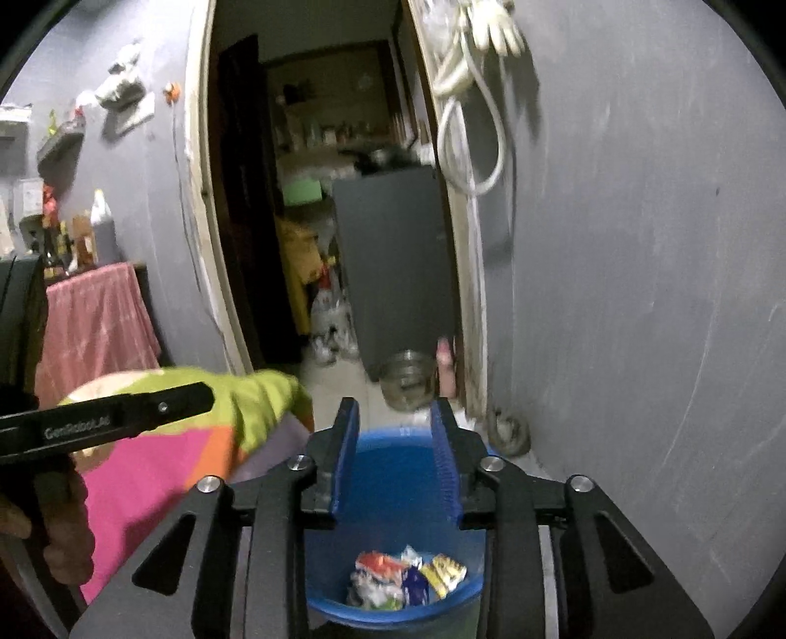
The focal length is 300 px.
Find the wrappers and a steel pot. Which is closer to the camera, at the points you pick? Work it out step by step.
Wrappers: pixel (407, 580), depth ~ 35.6 cm
Steel pot: pixel (407, 378), depth ~ 107.1 cm
Depths: 35.6 < 107.1
Closer: wrappers
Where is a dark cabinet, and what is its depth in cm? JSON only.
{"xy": [398, 265], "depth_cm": 113.5}
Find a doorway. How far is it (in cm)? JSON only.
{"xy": [344, 221], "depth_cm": 105.0}
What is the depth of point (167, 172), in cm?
60.4
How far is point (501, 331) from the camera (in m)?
0.85
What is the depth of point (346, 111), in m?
1.66
